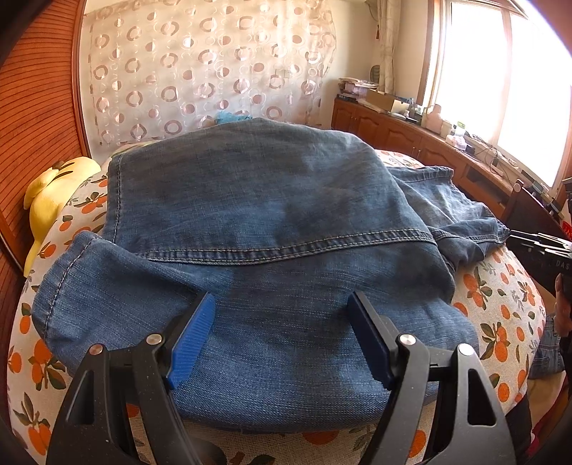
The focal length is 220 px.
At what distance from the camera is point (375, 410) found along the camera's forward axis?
0.074 meters

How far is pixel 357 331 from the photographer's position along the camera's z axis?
0.312ft

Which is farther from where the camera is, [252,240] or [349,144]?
[349,144]

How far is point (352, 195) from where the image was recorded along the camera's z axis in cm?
16.3

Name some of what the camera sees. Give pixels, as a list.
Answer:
- yellow plush toy [46,193]

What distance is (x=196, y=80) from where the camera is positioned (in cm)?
135.6

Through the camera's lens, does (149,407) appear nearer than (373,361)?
Yes

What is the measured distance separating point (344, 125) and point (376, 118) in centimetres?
42.0

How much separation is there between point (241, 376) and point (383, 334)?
6.5 cm

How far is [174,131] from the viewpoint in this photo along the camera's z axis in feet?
5.180

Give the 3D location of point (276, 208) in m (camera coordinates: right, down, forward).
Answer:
(-0.003, -0.022, 0.155)

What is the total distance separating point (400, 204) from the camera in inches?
6.43

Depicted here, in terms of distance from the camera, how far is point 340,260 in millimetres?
133

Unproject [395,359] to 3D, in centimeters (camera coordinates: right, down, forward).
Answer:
(4.0, 4.2, 6.2)

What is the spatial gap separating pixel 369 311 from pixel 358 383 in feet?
0.127

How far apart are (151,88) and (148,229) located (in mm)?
1907

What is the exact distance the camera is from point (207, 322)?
0.320 feet

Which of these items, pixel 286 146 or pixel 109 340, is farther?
pixel 286 146
